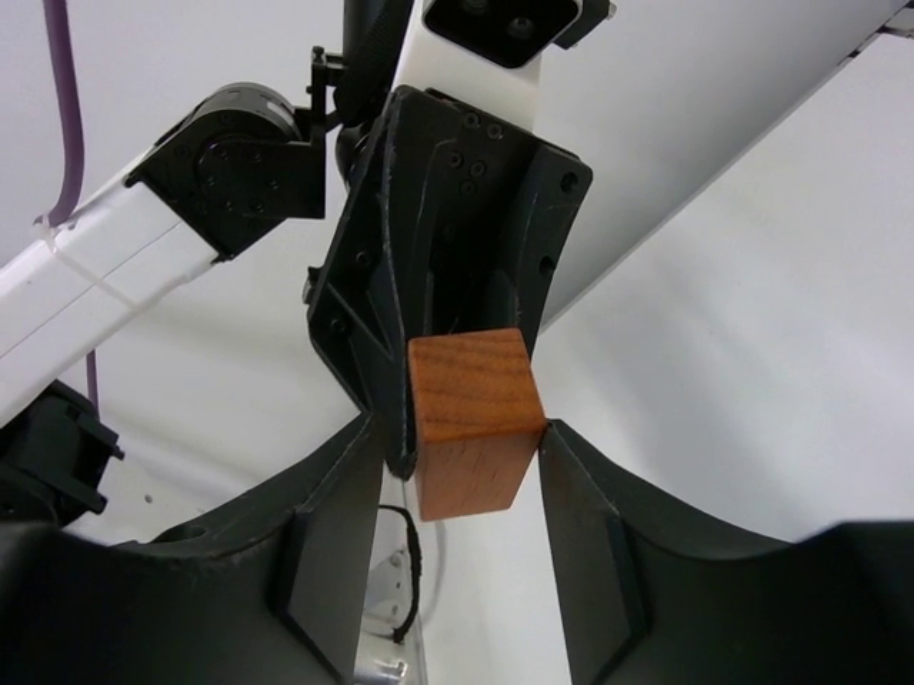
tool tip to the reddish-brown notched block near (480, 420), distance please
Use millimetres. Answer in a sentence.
The reddish-brown notched block near (480, 420) lies roughly 18 mm from the fingertips.
